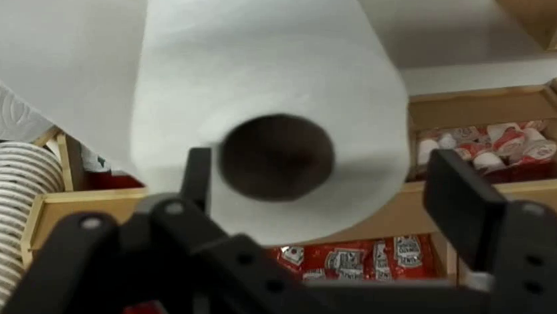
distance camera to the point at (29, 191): 46.6 centimetres
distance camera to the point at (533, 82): 54.4 centimetres
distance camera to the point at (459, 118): 52.0 centimetres
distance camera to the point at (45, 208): 38.9 centimetres
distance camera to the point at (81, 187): 50.2 centimetres
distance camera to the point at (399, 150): 17.0 centimetres
